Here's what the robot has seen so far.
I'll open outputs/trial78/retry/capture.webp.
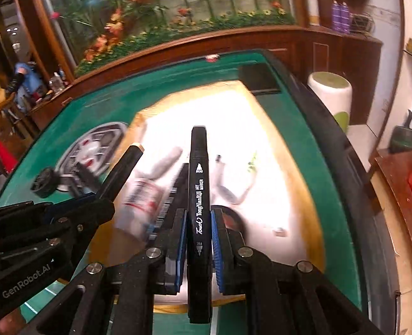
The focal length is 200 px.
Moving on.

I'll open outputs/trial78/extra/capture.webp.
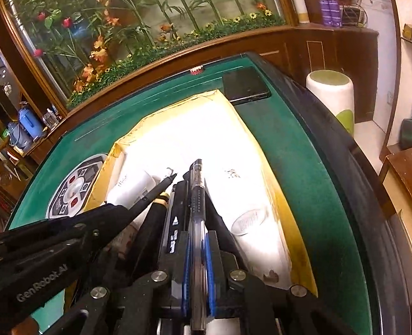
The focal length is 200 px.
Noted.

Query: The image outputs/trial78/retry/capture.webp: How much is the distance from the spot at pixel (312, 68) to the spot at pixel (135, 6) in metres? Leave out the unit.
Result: 1.277
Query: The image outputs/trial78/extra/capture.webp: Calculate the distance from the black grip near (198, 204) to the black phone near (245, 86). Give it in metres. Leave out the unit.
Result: 0.274
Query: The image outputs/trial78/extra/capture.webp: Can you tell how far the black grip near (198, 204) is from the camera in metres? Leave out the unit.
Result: 0.142
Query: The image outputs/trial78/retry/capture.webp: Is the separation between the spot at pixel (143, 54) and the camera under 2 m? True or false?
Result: True
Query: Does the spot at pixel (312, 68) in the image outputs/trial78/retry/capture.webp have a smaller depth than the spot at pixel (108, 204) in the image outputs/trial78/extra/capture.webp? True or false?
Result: False
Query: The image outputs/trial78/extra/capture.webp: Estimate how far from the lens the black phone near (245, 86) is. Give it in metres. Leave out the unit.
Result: 0.337
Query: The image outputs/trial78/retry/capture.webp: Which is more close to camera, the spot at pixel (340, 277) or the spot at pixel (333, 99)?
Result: spot at pixel (340, 277)
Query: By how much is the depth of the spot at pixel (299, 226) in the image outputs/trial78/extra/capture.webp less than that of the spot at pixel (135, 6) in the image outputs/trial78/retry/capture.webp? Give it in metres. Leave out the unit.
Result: 0.760
